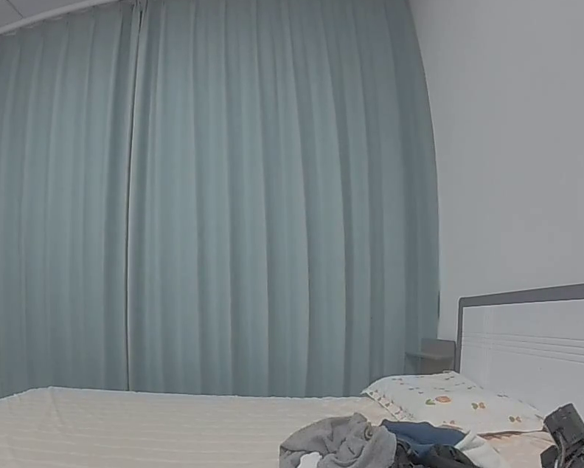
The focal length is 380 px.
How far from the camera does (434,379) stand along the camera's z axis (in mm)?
1513

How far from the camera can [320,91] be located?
227.1cm

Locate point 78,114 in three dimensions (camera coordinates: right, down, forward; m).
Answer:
(-1.262, -0.815, 2.195)

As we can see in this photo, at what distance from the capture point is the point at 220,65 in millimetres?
2287

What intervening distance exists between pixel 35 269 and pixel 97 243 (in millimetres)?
446

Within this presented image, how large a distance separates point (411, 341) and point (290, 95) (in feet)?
4.95

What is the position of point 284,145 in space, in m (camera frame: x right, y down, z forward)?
(-0.032, -0.490, 2.185)

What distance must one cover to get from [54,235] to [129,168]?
0.59m

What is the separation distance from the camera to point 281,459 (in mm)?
744

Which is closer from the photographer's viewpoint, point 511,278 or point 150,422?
point 150,422

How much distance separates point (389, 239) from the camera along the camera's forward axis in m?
2.12

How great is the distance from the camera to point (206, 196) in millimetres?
2098

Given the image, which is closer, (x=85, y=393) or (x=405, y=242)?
(x=85, y=393)

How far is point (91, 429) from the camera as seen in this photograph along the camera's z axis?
924mm

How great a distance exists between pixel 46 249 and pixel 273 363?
4.909 ft

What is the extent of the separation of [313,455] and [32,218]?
2.18 meters

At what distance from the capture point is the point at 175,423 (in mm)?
1061

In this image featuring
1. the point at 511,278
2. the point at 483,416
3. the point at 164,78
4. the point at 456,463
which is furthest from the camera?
the point at 164,78

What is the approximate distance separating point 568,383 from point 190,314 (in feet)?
5.52

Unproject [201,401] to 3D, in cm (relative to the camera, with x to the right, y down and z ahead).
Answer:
(-36.3, 67.4, 143.1)

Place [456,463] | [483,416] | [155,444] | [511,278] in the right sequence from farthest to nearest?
1. [511,278]
2. [483,416]
3. [155,444]
4. [456,463]

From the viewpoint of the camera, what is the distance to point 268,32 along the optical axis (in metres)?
2.35
